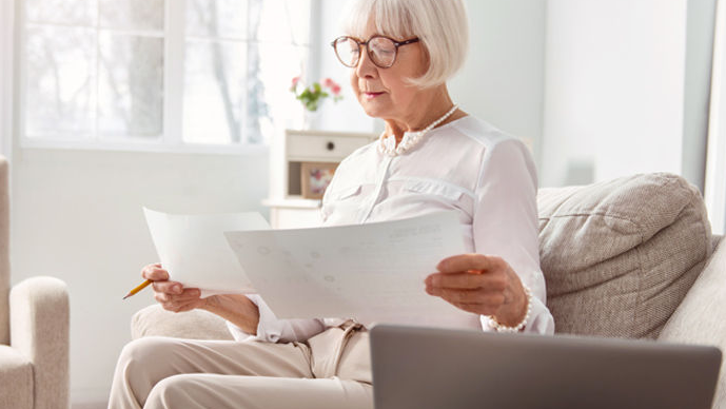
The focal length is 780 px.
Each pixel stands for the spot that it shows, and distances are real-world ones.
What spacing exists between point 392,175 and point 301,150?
1.87 metres

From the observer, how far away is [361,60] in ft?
4.84

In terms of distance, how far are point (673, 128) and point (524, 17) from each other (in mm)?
1161

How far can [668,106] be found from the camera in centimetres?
270

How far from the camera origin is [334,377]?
53.5 inches

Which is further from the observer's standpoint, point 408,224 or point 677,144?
point 677,144

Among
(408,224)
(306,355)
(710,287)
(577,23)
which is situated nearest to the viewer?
(408,224)

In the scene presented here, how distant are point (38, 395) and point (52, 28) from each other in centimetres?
197

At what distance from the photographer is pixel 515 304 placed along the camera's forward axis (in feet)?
3.67

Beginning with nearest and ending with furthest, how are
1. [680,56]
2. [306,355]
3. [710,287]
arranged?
[710,287]
[306,355]
[680,56]

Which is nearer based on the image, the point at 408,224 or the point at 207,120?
the point at 408,224

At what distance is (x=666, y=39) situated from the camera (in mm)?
2702

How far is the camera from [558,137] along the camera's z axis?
349 cm

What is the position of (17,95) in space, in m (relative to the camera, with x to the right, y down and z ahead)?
(-1.54, -0.49, 3.48)

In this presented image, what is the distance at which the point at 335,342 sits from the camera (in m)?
1.44

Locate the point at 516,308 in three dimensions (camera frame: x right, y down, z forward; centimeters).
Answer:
(22, 15, 113)

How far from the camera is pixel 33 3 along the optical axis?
3.54 m

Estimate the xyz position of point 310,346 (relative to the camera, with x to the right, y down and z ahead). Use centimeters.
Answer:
(-10, 27, 150)

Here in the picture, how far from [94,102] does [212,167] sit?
63 centimetres

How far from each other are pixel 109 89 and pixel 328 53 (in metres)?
1.07

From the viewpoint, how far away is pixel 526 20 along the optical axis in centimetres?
362

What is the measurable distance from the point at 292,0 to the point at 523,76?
4.09ft

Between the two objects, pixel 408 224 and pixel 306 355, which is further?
pixel 306 355
